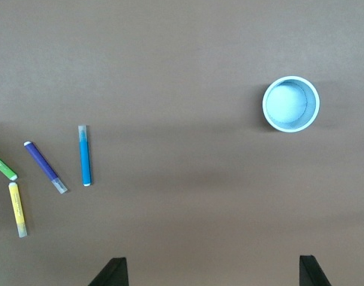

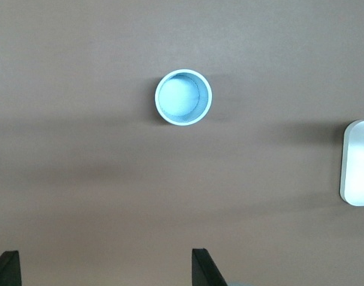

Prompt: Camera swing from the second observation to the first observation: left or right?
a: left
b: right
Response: a: left

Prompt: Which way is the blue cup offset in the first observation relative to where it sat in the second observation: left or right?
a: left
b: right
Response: b: right

